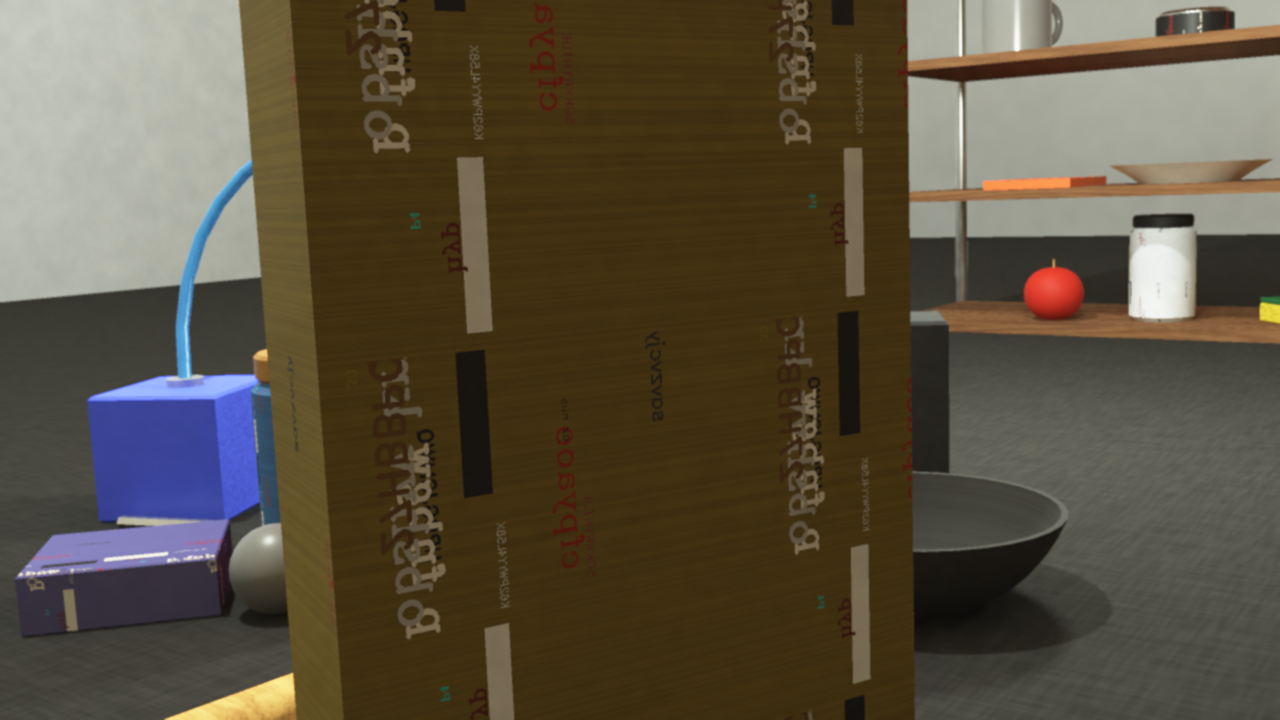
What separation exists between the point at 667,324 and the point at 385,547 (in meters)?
0.099

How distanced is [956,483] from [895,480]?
0.826 feet

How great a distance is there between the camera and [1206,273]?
7.521 feet

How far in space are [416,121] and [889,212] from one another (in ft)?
0.509

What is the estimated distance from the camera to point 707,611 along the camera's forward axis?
0.373 m

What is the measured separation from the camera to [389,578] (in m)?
0.322

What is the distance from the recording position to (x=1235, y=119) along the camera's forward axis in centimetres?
349.8

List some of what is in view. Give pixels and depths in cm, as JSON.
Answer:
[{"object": "box", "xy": [125, 577], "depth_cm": 59.0}]

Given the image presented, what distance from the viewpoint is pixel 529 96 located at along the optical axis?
32.8 cm

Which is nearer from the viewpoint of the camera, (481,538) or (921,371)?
(481,538)

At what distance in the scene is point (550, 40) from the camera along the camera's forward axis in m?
0.330

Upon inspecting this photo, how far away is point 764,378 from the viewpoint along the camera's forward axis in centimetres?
37.4

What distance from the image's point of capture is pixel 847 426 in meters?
0.392

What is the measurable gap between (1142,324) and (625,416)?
4.202 feet

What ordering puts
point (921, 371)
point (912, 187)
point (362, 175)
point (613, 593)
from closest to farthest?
point (362, 175), point (613, 593), point (921, 371), point (912, 187)

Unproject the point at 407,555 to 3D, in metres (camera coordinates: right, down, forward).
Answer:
(-0.060, 0.050, 0.324)

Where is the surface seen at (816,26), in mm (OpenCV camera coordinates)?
(52, -98, 371)

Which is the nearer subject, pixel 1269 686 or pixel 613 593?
pixel 613 593
